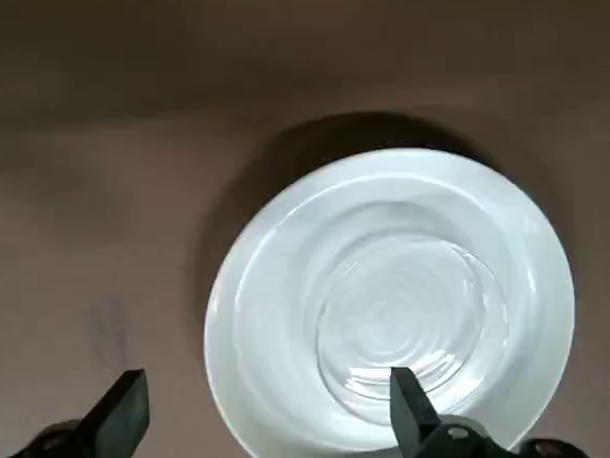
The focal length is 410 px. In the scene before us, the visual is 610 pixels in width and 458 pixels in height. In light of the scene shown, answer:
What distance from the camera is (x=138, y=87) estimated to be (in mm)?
180

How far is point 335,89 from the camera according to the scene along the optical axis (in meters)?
0.191

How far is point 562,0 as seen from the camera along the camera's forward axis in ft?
0.640

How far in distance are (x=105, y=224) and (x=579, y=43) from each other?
0.795 ft

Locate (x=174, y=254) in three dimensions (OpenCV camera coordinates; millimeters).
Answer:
(-63, 12, 196)

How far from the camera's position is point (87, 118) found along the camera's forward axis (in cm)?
18.0

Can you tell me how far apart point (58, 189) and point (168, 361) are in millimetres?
98

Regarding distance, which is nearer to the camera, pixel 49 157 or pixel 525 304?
pixel 49 157

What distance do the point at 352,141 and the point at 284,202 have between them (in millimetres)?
46

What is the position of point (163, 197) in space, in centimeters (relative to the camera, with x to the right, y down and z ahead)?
(-6.6, -1.5, 19.0)

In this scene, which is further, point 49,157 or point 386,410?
point 386,410

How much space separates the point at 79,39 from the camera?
173 mm

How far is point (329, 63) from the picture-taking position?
18.8 cm

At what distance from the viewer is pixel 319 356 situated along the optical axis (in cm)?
21.4

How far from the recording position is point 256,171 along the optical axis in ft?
0.635

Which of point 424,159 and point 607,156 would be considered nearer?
point 424,159

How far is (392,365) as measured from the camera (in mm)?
220

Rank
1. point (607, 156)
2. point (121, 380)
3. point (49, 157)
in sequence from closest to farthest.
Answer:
point (121, 380), point (49, 157), point (607, 156)

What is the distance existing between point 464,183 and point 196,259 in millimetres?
132

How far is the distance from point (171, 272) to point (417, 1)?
171 mm

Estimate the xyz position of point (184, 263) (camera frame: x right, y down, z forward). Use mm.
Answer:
(-59, 16, 198)

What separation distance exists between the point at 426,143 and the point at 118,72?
14.6 cm

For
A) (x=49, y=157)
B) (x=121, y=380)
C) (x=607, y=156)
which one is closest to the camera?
(x=121, y=380)
